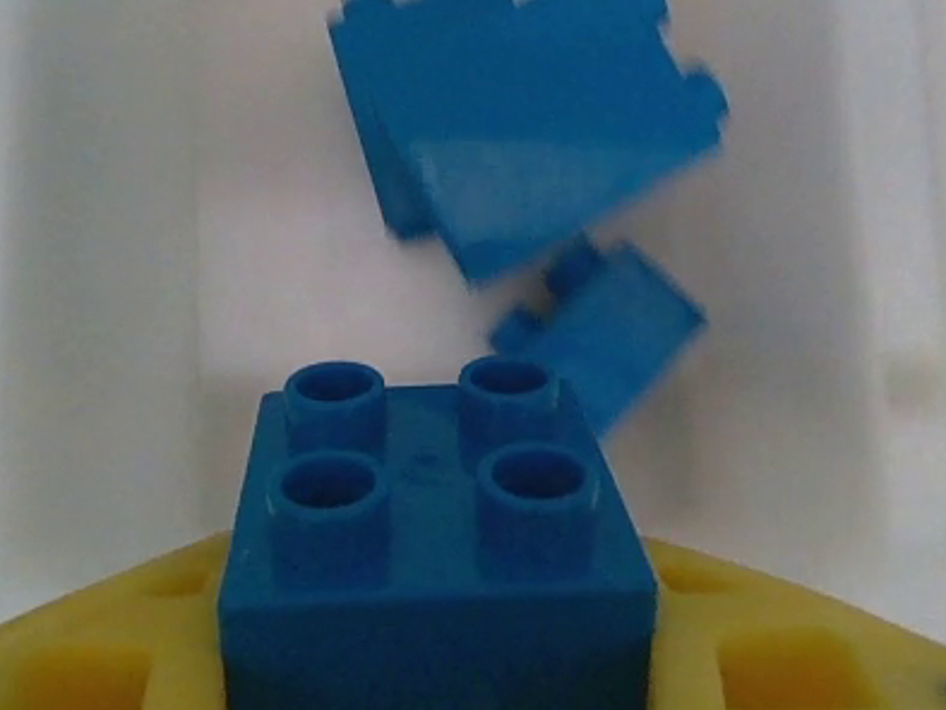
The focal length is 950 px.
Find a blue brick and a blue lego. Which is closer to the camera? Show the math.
Blue brick: pixel (543, 113), depth ≈ 13.0 cm
Blue lego: pixel (440, 588), depth ≈ 6.4 cm
Compare the depths: 6.4 < 13.0
Closer to the camera: blue lego
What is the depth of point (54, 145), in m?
0.126
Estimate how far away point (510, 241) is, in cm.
12.9
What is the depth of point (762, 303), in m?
0.145
